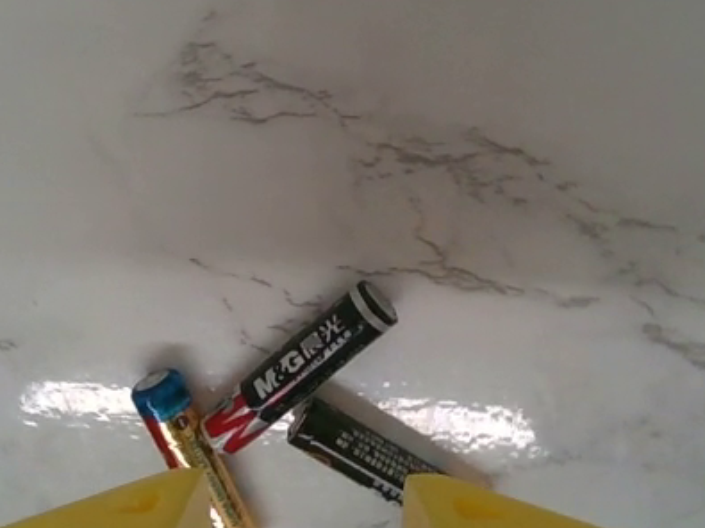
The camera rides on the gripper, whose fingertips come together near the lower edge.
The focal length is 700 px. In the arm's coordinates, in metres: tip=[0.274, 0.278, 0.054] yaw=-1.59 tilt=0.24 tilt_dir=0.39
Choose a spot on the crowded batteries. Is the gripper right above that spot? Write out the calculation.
Crowded batteries: at (300, 375)
Where the gripper would land: (327, 391)
Error right in the image ≈ -0.005 m
Error up in the image ≈ 0.004 m
Image right, in the arm's axes = (cos(yaw), sin(yaw)) = (cos(-1.59), sin(-1.59)) = (-0.019, -1.000)
Image up, in the arm's axes = (-sin(yaw), cos(yaw)) = (1.000, -0.019)
Move = error right × image right + error up × image up = -0.005 × (-0.019, -1.000) + 0.004 × (1.000, -0.019) = (0.004, 0.005) m
Target = tip + move = (0.274, 0.278) + (0.004, 0.005) = (0.278, 0.283) m
Distance to move = √(0.004² + 0.005²) = 0.006 m
Lined up (within 0.02 m)? 0.006 < 0.02, so yes
